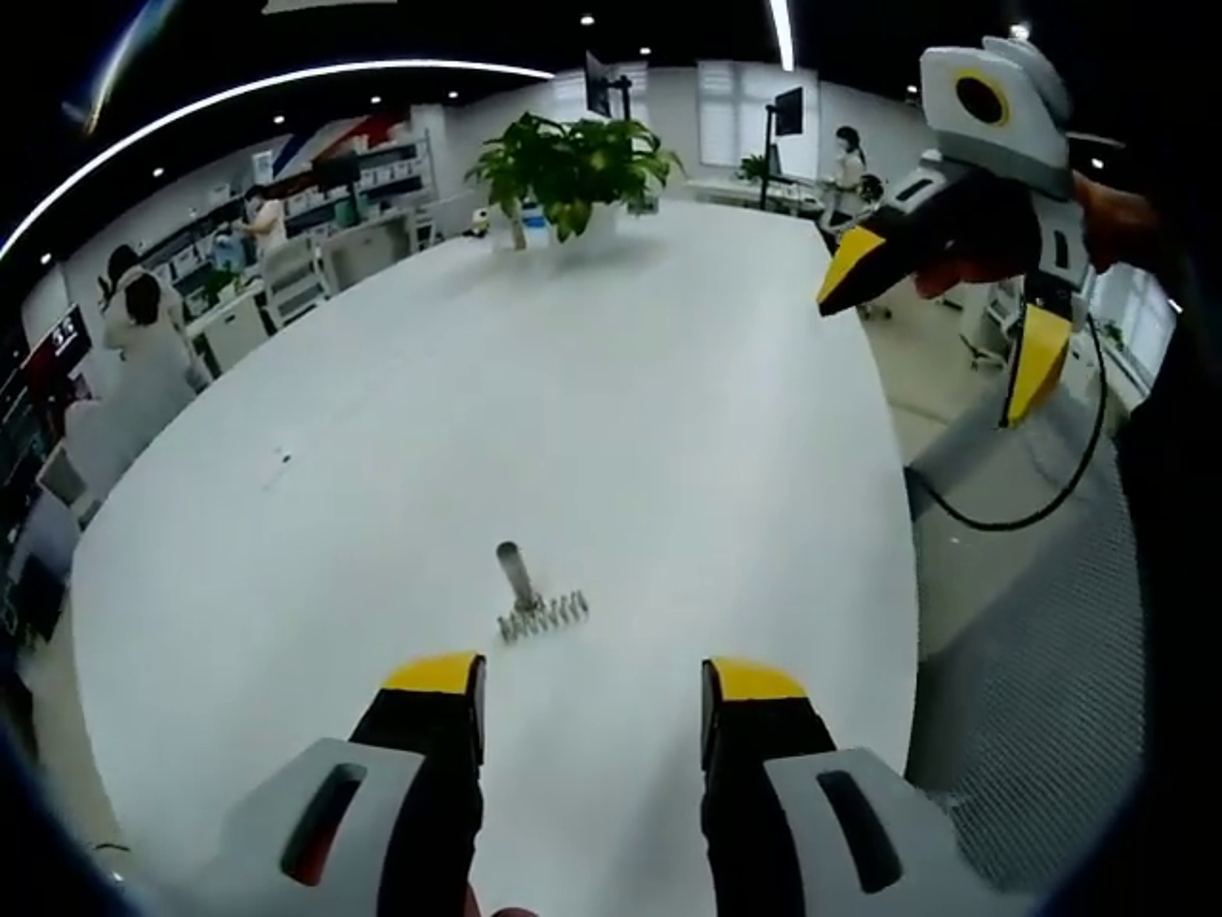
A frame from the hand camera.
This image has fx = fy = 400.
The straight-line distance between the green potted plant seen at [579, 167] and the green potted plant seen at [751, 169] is 371.7 cm.
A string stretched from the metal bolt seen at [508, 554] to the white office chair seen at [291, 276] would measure 301.9 cm.
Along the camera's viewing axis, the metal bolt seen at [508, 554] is 18.9 cm out.
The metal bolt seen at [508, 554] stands 5.7 cm high.
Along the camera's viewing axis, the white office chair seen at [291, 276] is 188.2 cm out.
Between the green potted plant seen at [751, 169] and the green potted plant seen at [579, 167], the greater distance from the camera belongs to the green potted plant seen at [751, 169].
